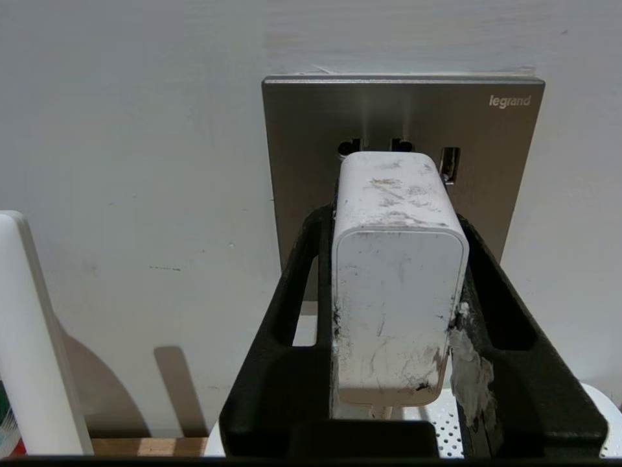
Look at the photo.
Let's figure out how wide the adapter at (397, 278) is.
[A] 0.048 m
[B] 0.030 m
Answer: B
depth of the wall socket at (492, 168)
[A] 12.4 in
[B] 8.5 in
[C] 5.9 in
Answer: C
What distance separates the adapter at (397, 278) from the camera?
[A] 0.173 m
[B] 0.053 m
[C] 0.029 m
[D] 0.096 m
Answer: D
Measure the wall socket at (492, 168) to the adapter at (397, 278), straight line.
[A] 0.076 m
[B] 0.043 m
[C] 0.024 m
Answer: A
